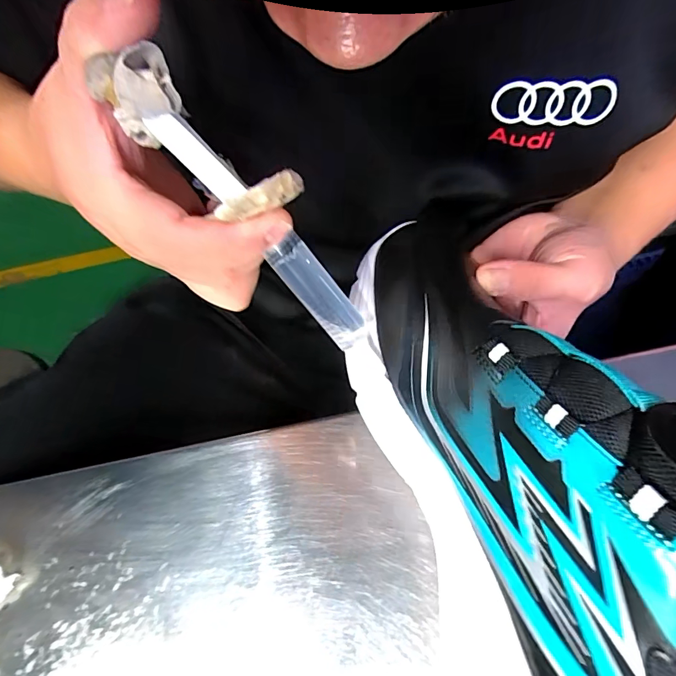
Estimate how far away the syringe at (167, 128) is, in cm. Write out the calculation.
Endpoints: (106, 53), (364, 340)
Actual size ≈ 14.6 cm
Size in pixels = √((364 - 106)² + (340 - 53)²) = 386 px
Focal length ≈ 440 px
Depth = focal length · actual size / size in pixels = 440 · 14.6 / 386 = 16.6 cm
